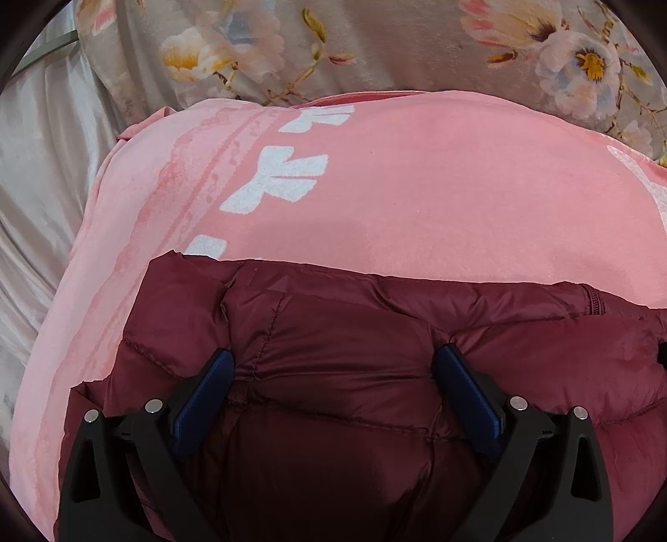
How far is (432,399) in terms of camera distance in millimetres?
91

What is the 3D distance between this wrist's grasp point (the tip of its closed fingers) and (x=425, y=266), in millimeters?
77

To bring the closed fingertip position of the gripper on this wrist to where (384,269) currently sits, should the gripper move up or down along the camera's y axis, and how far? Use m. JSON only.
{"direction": "up", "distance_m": 0.042}

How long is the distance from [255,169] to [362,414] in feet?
0.875

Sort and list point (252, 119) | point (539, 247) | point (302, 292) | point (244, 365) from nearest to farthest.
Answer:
point (244, 365) < point (302, 292) < point (539, 247) < point (252, 119)

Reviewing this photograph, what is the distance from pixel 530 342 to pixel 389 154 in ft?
0.728

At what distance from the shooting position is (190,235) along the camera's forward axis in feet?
0.717

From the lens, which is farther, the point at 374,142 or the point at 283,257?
the point at 374,142

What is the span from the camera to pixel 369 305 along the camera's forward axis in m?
0.121

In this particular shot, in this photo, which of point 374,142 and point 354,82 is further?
point 354,82

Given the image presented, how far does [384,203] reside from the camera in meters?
0.203

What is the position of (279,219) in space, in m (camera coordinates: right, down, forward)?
(-0.047, -0.052, 0.211)

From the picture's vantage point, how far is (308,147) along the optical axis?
0.272 metres

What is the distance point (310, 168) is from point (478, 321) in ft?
0.713

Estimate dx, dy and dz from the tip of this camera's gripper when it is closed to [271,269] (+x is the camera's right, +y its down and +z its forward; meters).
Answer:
(-0.033, -0.041, 0.002)

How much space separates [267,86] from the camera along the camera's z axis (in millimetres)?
372

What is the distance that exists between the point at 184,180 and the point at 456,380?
0.329 m

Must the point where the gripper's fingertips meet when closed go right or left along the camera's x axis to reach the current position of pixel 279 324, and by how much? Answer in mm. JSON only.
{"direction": "left", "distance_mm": 24}

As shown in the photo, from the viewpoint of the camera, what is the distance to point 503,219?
6.75 inches

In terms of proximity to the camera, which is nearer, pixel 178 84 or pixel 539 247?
pixel 539 247

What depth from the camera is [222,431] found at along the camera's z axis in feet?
0.289

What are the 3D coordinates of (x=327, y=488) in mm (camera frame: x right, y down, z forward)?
(-3, 74, 70)

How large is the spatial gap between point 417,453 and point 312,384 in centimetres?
5.0

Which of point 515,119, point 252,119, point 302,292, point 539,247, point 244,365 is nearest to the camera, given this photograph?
point 244,365

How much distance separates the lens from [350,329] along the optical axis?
0.349 feet

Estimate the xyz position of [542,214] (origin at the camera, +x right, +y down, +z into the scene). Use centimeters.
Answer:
(18.2, -5.8, 16.6)

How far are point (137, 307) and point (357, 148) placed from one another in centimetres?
25.5
